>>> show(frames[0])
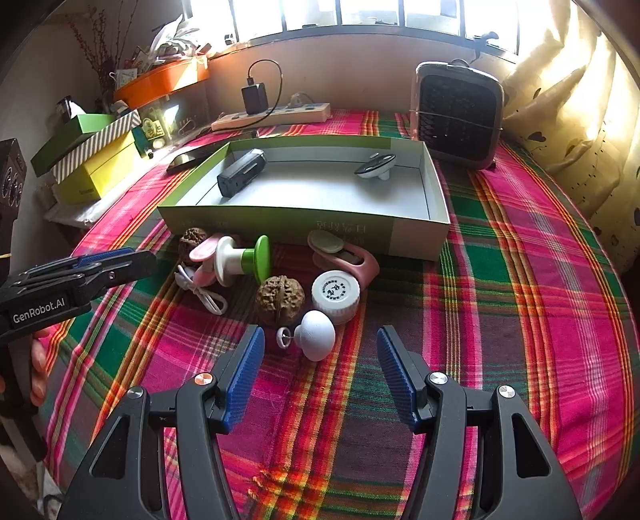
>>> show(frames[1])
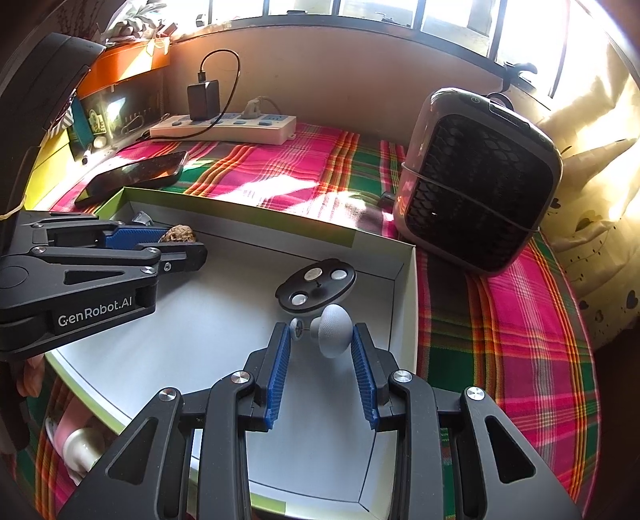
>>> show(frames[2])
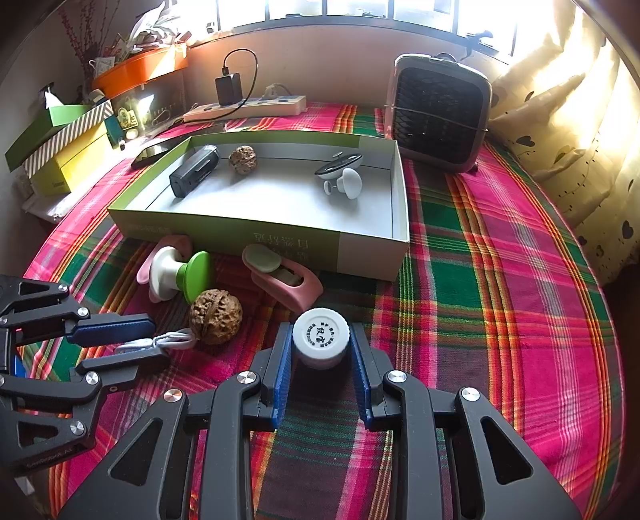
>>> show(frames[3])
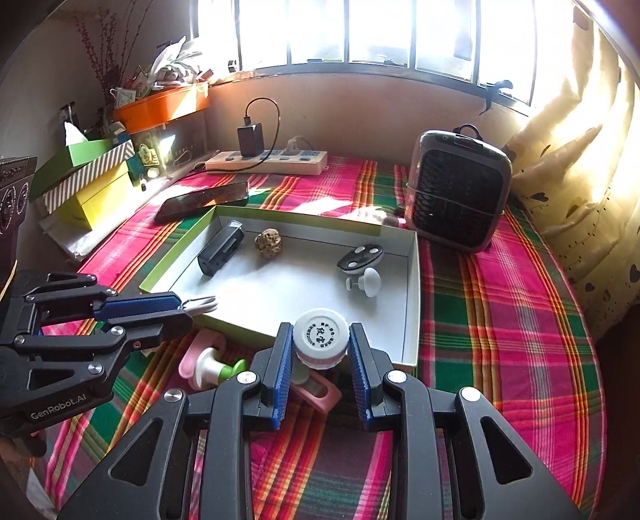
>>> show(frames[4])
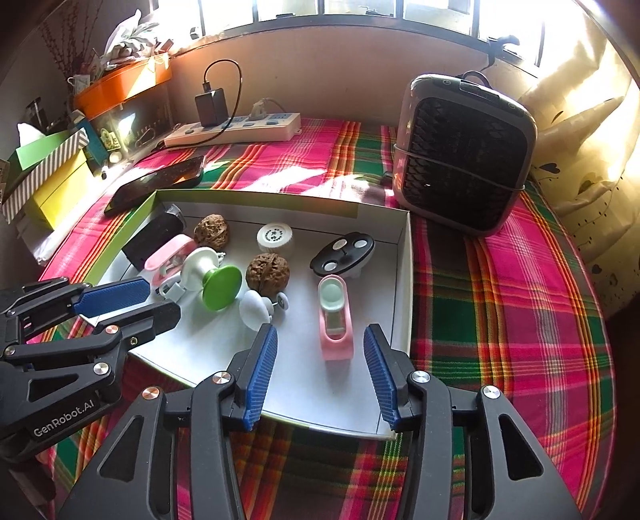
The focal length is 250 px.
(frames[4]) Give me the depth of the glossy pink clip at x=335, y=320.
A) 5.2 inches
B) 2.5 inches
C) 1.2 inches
A
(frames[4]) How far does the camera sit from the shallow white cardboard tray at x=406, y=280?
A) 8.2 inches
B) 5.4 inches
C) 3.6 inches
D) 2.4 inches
B
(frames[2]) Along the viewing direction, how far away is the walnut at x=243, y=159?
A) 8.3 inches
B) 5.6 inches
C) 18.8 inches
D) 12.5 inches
A
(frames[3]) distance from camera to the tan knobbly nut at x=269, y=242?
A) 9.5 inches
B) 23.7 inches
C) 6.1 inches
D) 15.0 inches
A
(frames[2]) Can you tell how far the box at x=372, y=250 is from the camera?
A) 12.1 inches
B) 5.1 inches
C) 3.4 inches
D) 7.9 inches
B
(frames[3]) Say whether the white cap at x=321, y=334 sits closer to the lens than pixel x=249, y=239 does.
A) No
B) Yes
B
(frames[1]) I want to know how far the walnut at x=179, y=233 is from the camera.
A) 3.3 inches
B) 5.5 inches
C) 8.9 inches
B
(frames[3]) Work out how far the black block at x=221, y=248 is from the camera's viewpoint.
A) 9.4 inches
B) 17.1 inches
A
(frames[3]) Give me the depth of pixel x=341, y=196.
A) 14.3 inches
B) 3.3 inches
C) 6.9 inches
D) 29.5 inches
A
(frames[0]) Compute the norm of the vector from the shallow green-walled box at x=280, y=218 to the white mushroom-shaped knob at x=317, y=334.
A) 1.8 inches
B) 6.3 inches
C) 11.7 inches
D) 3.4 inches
D
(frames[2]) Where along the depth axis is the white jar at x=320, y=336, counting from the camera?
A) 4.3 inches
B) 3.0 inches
A
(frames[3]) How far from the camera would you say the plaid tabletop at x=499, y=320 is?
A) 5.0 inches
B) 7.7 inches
B
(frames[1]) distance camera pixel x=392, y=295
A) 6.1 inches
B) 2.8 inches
A
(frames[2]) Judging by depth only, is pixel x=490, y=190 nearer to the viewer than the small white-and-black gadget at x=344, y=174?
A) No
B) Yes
A
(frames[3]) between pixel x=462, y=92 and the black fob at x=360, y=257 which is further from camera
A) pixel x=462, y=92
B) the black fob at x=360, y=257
A
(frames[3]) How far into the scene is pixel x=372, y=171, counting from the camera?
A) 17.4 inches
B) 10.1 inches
A
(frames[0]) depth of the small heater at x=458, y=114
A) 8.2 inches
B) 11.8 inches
A
